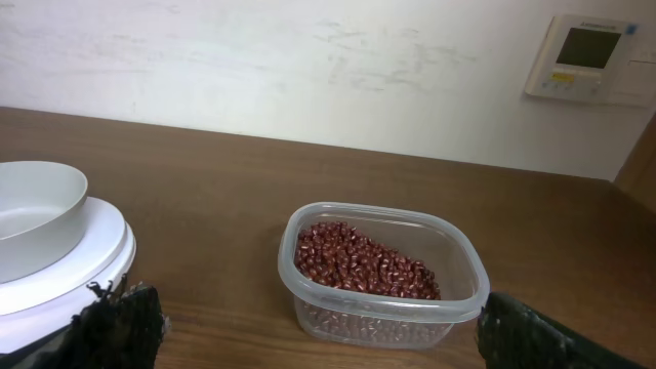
Which way is the white bowl at (44,186) from the fingertips, left or right, and how far? A rough figure will do. Tell me briefly.
Around 261 millimeters left.
i need the depth for the white bowl at (44,186)
A rough figure will do. Tell me briefly.
It's roughly 305 millimeters from the lens.
